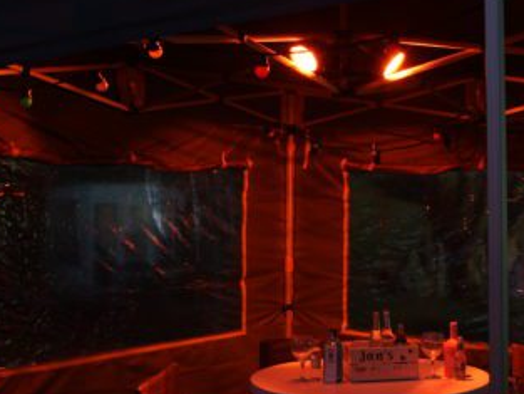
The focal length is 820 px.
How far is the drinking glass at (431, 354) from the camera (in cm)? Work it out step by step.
Endpoints: (431, 331), (430, 374)
True size ≈ 22.3 cm
Apparent size = √((431 - 430)² + (374 - 331)²) = 43 px
Depth = focal length · true size / apparent size = 820 · 22.3 / 43 = 425.3 cm
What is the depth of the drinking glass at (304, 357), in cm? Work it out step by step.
Endpoints: (306, 335), (306, 379)
True size ≈ 22.8 cm
Apparent size = 379 - 335 = 44 px
Depth = focal length · true size / apparent size = 820 · 22.8 / 44 = 424.9 cm
